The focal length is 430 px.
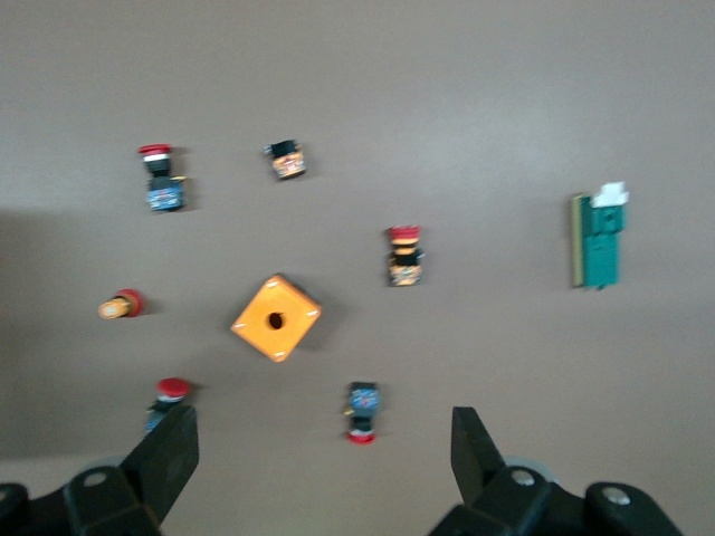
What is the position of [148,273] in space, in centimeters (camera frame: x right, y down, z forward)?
(-27.8, 0.0, 56.4)

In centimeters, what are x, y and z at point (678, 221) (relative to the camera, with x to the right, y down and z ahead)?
(43.6, -7.0, 58.8)

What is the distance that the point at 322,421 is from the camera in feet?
1.98

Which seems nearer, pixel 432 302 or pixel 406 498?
pixel 432 302

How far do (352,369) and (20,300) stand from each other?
44.5cm

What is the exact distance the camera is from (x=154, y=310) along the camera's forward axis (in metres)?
0.57

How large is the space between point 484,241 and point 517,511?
0.51m

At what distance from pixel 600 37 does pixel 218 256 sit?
0.57 metres

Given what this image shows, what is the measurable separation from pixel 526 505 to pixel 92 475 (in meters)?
0.10

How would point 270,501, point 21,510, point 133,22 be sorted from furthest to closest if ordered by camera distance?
point 270,501, point 133,22, point 21,510

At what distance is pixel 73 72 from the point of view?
0.53m

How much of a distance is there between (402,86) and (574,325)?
39.9 centimetres

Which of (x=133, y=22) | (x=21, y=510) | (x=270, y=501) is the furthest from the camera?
(x=270, y=501)

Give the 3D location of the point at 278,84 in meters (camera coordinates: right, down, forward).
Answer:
(-0.103, -0.236, 0.540)

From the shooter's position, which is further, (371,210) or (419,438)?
(419,438)

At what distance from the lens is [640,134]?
57.0 centimetres

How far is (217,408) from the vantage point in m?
0.59

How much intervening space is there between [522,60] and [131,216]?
0.54 metres

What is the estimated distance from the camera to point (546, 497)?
0.10 meters

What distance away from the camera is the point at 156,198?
52.4 centimetres

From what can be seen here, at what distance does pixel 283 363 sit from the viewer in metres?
0.59

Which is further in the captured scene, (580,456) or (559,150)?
(580,456)

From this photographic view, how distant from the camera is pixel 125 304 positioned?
0.54m
